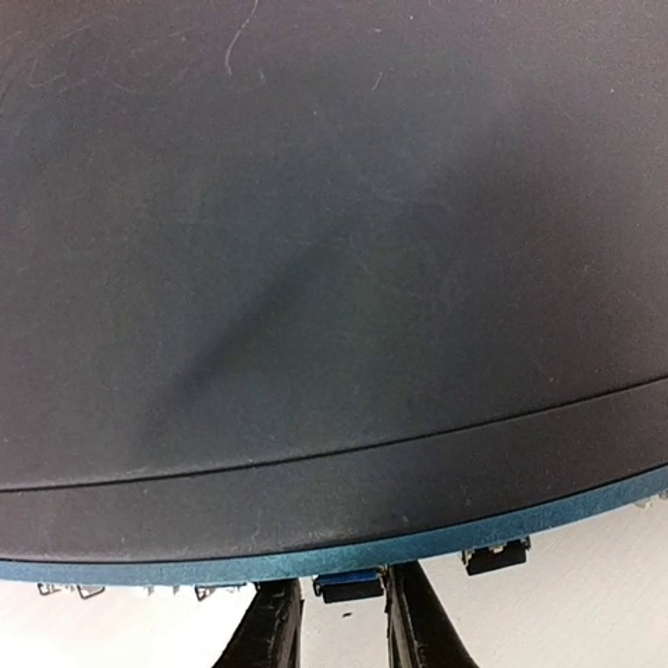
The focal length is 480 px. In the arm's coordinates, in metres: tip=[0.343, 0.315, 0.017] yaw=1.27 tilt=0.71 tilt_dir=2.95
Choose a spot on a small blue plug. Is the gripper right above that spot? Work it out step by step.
Small blue plug: pixel (352, 585)
Going straight down, the gripper lands at: (341, 578)
Gap right in the image ≈ 0.003 m
Gap up in the image ≈ 0.003 m
Image right, in the arm's axes = (cos(yaw), sin(yaw)) = (cos(1.27), sin(1.27)) = (0.296, 0.955)
Image up, in the arm's axes = (-sin(yaw), cos(yaw)) = (-0.955, 0.296)
Move = gap right × image right + gap up × image up = 0.003 × (0.296, 0.955) + 0.003 × (-0.955, 0.296) = (-0.002, 0.004) m
Target = tip + move = (0.343, 0.315) + (-0.002, 0.004) = (0.341, 0.319) m
Distance to move = √((-0.002)² + 0.004²) = 0.004 m
Lined up (within 0.02 m)? 0.004 < 0.02, so yes
